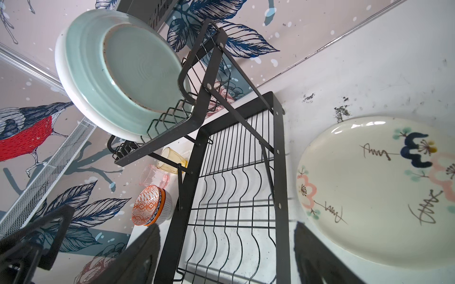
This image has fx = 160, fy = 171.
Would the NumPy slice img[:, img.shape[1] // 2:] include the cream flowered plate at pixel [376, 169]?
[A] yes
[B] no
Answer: [A]
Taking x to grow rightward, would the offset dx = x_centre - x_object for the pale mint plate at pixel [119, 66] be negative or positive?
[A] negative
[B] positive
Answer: [B]
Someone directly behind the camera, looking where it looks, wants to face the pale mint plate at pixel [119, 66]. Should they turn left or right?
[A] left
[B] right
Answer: [A]
